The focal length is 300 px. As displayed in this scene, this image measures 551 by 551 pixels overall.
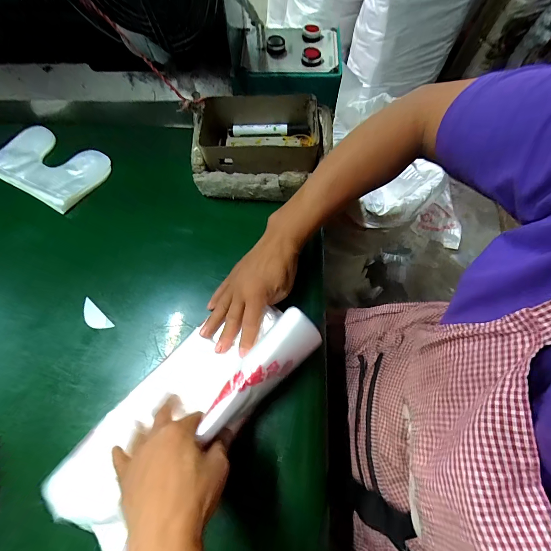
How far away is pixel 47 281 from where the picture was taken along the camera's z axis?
417mm

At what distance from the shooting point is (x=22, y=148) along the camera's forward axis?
507mm

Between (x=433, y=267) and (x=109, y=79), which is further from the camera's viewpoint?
(x=433, y=267)

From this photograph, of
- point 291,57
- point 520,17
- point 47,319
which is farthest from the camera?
point 520,17

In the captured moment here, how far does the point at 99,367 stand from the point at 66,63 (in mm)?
478

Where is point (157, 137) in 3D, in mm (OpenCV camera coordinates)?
(-211, -247, 539)

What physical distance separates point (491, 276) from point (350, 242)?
56.3 centimetres

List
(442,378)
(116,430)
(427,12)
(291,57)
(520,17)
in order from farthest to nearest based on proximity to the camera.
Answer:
1. (520,17)
2. (427,12)
3. (291,57)
4. (116,430)
5. (442,378)

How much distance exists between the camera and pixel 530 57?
0.977m

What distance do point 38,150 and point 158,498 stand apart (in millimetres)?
568

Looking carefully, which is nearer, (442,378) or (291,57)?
(442,378)

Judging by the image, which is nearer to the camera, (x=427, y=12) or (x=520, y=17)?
(x=427, y=12)

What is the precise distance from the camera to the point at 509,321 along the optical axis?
208 millimetres

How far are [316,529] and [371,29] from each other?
1.513 m

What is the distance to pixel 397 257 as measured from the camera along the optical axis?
3.790ft

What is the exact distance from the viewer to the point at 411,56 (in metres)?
1.166

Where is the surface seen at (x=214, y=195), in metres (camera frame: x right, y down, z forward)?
(-0.094, -0.123, 0.463)

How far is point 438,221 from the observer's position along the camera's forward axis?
47.74 inches

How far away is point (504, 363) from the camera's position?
0.205 m

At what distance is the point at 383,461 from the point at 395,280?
85.7cm

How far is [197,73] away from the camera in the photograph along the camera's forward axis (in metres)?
0.461

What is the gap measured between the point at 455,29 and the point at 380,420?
59.98 inches

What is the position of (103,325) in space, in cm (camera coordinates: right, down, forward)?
(-22.7, 6.6, 39.8)
